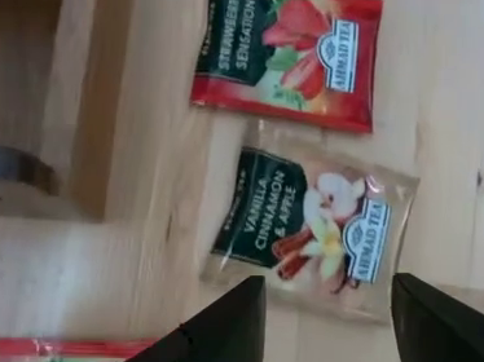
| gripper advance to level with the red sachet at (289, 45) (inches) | 3.6 |
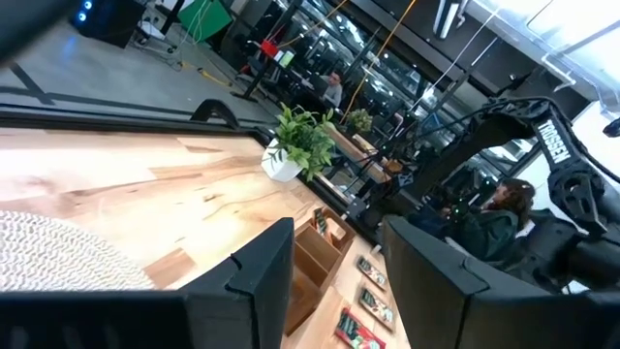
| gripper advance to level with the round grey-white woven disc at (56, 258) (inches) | 3.9 |
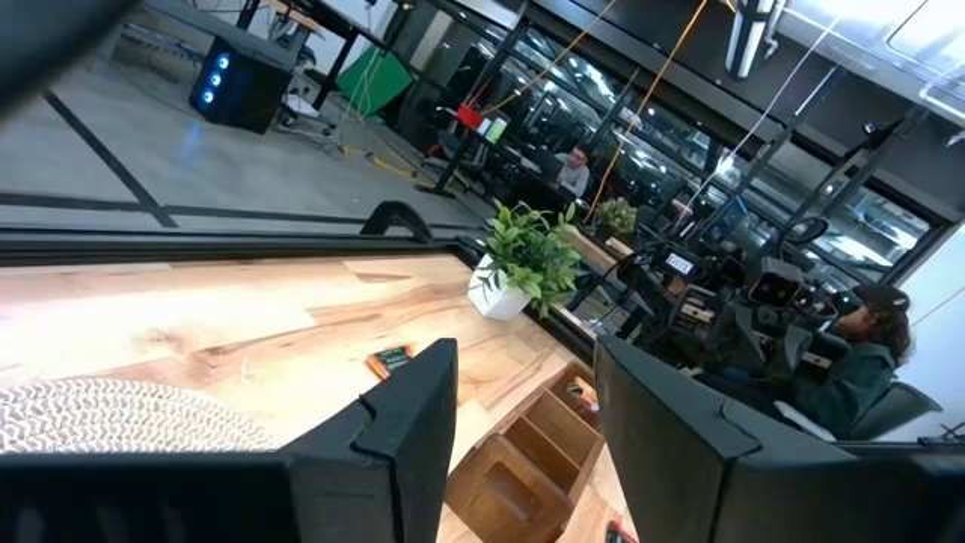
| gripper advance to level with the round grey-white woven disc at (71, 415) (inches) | 3.8 |
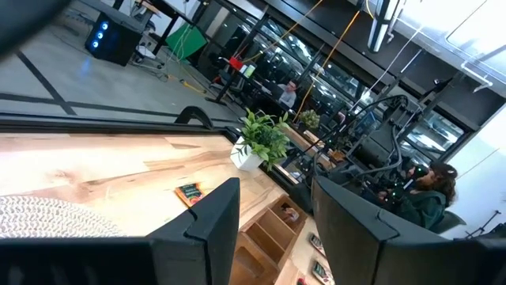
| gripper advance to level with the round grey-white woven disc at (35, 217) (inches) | 4.0 |
